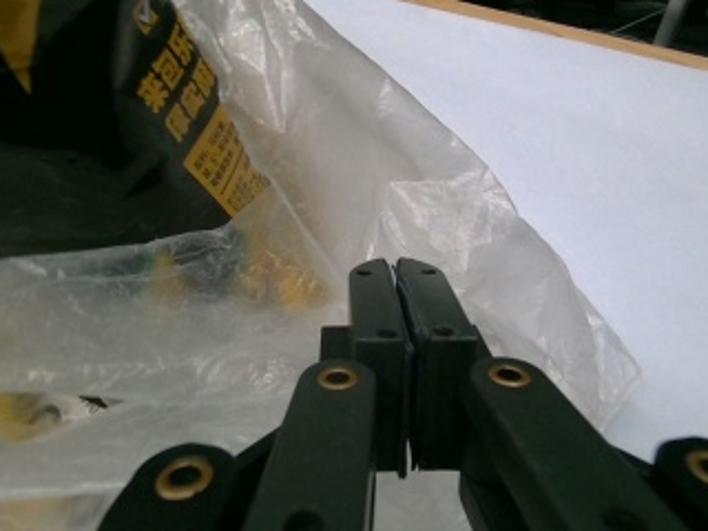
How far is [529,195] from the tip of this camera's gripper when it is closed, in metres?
0.146

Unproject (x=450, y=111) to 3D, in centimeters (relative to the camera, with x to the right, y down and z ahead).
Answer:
(5.6, -9.0, 28.0)

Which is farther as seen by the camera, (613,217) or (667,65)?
(667,65)

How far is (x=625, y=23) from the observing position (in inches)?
63.69

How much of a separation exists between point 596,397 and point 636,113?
0.591 ft

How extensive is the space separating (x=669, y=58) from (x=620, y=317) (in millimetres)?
228

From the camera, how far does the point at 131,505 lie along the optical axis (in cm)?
5.2

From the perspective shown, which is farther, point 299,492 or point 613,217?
point 613,217

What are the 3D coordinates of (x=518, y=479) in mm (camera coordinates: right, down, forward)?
(19, 25, 56)

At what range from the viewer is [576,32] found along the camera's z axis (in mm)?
342

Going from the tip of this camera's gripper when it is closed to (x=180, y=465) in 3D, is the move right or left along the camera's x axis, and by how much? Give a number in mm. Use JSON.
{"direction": "left", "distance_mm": 29}

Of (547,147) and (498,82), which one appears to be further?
(498,82)

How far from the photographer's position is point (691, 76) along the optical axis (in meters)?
0.278

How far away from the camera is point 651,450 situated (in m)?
0.151

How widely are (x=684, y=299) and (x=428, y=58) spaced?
0.218m

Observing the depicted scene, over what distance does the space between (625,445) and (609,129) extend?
0.174 meters

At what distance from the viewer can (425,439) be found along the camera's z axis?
0.079 meters

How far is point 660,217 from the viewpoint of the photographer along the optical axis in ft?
0.700

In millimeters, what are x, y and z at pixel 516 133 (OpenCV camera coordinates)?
(88, -71, 261)

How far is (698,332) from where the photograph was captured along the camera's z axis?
0.579 feet

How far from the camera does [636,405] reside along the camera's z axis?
161 millimetres

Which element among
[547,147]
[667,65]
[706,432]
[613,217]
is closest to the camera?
[706,432]

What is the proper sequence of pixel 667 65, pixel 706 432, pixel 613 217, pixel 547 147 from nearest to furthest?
1. pixel 706 432
2. pixel 613 217
3. pixel 547 147
4. pixel 667 65

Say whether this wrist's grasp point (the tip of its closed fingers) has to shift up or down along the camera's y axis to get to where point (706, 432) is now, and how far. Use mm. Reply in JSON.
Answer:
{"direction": "down", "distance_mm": 45}

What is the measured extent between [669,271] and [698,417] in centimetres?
6.3

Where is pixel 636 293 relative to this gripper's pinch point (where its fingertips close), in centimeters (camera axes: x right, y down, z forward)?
(10.3, 0.2, 7.7)

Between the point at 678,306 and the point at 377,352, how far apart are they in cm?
16.1
